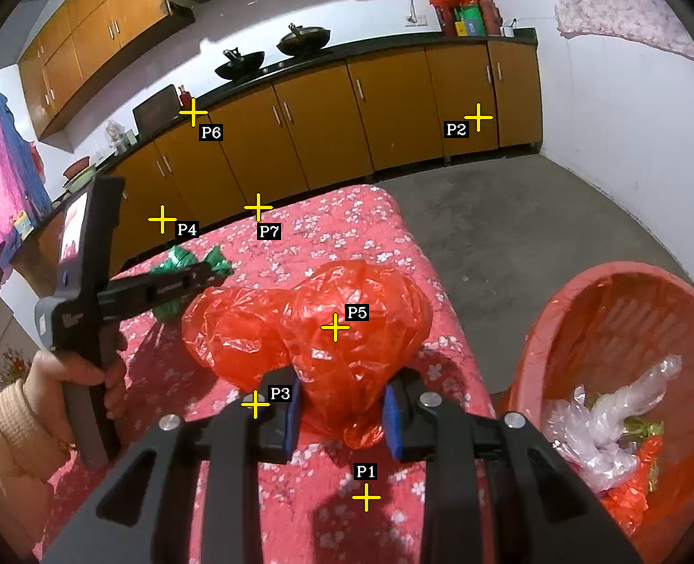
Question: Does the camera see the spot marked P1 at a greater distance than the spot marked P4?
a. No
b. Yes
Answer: a

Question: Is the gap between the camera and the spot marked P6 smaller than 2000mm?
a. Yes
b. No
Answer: a

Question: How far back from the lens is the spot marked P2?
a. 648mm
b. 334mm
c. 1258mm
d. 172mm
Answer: c

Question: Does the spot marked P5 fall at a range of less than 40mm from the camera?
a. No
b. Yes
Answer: a

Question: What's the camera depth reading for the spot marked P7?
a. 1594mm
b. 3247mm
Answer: a

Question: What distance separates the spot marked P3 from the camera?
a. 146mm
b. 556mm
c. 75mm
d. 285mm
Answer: c

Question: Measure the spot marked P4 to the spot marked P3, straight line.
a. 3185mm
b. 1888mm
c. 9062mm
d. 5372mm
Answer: b

